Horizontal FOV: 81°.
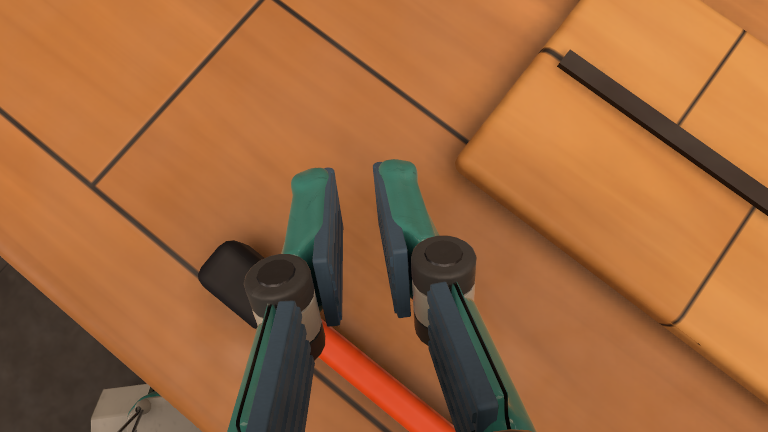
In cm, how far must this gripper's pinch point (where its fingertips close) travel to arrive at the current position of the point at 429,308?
4.4

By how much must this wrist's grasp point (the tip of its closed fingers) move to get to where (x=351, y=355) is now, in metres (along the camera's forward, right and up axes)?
(0.042, -0.005, -0.053)

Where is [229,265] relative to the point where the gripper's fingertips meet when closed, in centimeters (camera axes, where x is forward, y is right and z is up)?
(3.5, -5.1, -1.7)

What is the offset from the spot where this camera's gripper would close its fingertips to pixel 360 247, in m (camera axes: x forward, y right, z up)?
(0.061, -0.003, -0.012)

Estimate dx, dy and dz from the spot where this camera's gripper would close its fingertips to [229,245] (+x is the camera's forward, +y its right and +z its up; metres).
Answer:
(0.038, -0.052, -0.009)

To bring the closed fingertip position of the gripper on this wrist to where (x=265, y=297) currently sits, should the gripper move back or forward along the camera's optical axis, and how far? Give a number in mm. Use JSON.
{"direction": "back", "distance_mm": 40}

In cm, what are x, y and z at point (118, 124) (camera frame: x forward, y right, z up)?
(20.4, -12.1, 4.2)

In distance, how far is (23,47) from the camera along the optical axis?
21.0 centimetres

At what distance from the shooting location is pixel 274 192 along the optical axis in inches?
7.88

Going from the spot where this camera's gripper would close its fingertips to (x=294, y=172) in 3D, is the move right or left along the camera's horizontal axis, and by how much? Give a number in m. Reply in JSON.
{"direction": "left", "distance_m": 0.033}

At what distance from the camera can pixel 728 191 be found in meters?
0.19

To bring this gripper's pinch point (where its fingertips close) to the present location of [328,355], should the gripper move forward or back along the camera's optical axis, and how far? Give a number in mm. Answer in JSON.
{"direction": "forward", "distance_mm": 42}

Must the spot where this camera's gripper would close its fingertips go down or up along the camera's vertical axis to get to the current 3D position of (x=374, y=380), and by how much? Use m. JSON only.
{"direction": "down", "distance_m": 0.063}

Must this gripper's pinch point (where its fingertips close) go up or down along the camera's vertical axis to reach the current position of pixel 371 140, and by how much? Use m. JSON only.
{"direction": "up", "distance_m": 0.036}

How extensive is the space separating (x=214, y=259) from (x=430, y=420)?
4.10 inches

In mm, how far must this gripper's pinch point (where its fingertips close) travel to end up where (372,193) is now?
66

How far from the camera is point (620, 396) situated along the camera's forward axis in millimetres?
188

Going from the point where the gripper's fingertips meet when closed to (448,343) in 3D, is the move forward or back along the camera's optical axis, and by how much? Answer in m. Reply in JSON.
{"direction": "back", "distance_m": 0.050}

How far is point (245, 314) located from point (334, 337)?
0.04 metres
